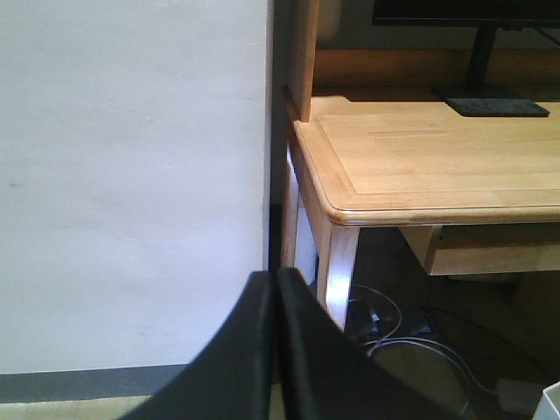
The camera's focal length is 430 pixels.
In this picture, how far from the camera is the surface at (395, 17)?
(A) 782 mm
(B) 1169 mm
A
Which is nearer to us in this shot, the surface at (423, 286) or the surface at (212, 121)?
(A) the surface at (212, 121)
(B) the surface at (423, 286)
A
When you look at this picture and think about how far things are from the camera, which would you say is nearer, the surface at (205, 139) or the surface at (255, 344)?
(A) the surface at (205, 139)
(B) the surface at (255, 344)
B
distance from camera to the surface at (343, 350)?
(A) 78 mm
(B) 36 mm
A
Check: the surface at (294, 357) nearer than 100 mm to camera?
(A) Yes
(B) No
A
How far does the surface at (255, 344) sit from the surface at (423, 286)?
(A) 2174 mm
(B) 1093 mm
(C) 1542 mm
C
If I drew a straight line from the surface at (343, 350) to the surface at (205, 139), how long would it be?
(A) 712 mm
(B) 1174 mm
A
